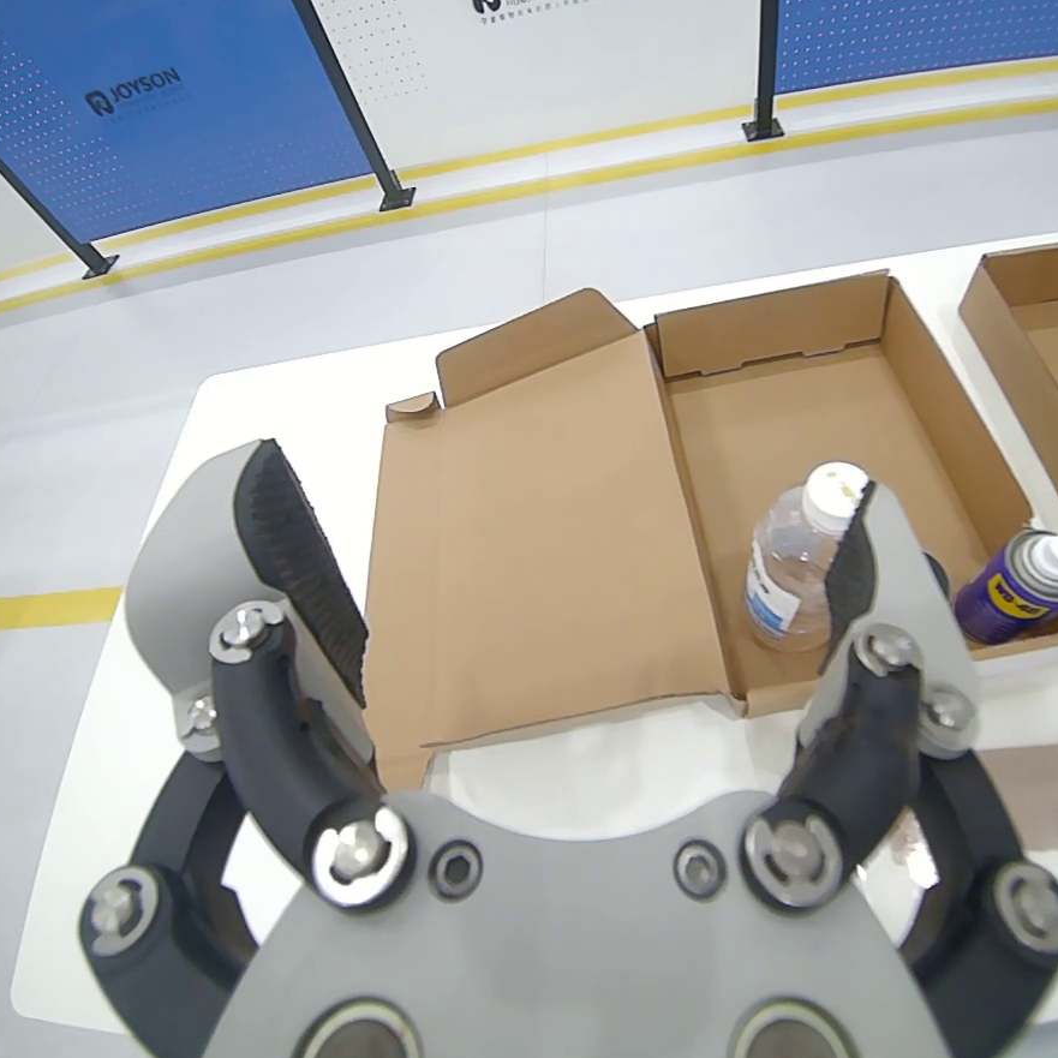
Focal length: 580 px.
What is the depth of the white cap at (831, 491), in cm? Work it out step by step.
Physical size ≈ 3.5 cm
Edge pixels: (816, 531), (844, 462)
Apparent size = √((844 − 816)² + (531 − 462)²) = 74 px
Depth = focal length × physical size ÷ apparent size = 580 × 3.5 ÷ 74 = 27.4 cm
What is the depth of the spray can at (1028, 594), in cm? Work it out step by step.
Physical size ≈ 4.4 cm
Edge pixels: (997, 553), (1046, 618)
Apparent size = √((1046 − 997)² + (618 − 553)²) = 81 px
Depth = focal length × physical size ÷ apparent size = 580 × 4.4 ÷ 81 = 31.5 cm
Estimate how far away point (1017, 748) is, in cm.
34.6
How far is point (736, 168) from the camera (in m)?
2.090
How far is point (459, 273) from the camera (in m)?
2.010
